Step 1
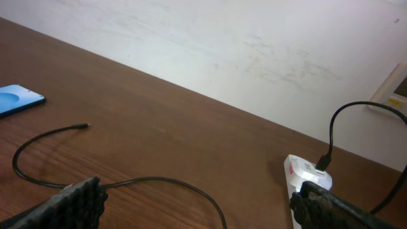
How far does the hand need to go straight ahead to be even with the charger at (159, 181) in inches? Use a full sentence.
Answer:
Along the tool axis, the charger at (159, 181) sits beyond the tool tip by 6.6 inches.
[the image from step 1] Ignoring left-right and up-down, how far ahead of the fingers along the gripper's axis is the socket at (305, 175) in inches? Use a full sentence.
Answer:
Only counting the approach direction, the socket at (305, 175) is forward of the fingertip plane by 7.8 inches.
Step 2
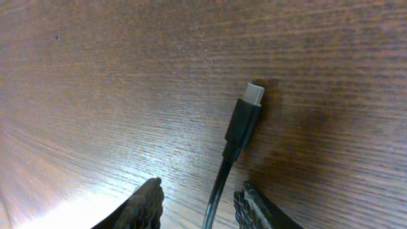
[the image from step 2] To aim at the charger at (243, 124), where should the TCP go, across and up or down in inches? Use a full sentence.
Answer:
The horizontal and vertical correction to target the charger at (243, 124) is 0.7 inches to the right and 1.3 inches up.
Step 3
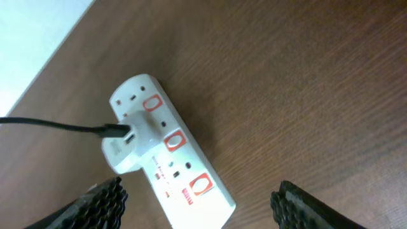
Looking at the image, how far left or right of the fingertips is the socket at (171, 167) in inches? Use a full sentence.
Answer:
The lateral shift required before the jaws line up with the socket at (171, 167) is 1.3 inches to the left.
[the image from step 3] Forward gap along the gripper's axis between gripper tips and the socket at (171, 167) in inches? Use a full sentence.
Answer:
The along-axis distance from the fingertips to the socket at (171, 167) works out to 4.3 inches.
